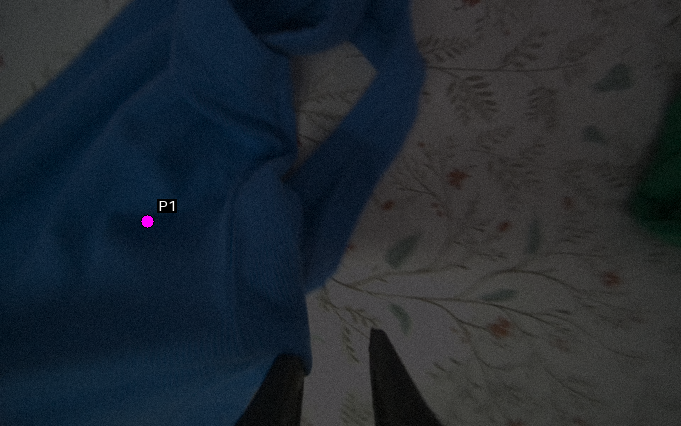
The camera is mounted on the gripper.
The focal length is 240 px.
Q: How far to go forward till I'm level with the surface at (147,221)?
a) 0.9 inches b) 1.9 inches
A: b) 1.9 inches
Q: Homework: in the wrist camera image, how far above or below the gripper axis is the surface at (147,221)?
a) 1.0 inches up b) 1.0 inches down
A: a) 1.0 inches up
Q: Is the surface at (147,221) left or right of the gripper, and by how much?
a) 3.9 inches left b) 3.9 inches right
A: a) 3.9 inches left
